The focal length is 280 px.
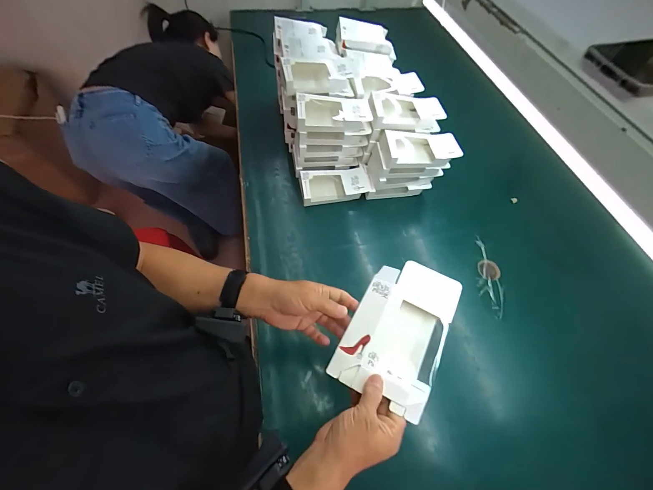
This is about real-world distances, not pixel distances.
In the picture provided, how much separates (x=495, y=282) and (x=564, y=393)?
26.8 cm

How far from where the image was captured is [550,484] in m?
0.53

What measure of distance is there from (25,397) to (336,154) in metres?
0.74

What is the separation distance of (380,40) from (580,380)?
1045 millimetres

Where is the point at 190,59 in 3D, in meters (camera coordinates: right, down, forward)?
(-0.465, -0.633, 0.956)

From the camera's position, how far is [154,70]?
889 millimetres

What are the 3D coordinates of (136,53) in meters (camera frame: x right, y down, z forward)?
(-0.573, -0.578, 0.845)

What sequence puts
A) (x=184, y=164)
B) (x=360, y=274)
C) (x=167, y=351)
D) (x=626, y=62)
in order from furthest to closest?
(x=184, y=164), (x=360, y=274), (x=626, y=62), (x=167, y=351)

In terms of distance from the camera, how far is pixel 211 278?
422 mm

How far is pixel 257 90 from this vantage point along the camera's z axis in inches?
50.91

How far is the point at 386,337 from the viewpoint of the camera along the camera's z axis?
0.41m

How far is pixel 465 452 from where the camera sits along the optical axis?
1.739 ft

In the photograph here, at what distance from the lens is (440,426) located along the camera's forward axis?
54.4 cm

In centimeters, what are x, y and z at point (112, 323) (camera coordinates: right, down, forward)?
(-17.7, 6.5, 23.2)

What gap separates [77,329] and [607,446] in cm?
90.7

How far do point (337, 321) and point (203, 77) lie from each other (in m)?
1.00

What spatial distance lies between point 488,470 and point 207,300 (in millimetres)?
595

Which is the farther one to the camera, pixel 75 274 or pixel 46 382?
pixel 75 274

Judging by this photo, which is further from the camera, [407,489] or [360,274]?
[360,274]

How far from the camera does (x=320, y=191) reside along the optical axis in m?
0.81

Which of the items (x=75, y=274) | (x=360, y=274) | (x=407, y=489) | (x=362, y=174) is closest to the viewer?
(x=75, y=274)

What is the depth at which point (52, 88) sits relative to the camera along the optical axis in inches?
56.82

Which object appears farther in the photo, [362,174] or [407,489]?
[362,174]
